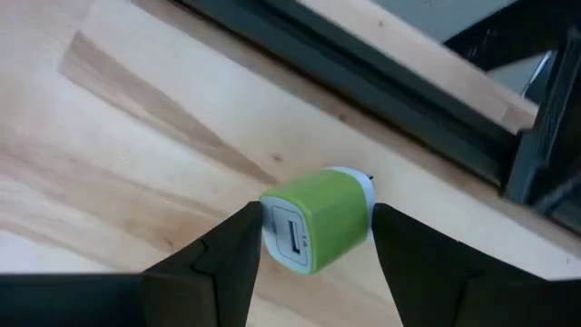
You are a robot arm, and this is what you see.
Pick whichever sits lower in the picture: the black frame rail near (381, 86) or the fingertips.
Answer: In the picture, the fingertips appear lower than the black frame rail near (381, 86).
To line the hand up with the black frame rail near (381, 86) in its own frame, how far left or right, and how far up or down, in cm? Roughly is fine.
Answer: The gripper should go 2 centimetres to the right and 4 centimetres up.
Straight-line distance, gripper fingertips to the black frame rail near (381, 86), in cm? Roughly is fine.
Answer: Looks like 6 centimetres.
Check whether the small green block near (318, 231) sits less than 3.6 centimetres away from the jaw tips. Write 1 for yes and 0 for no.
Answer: 1
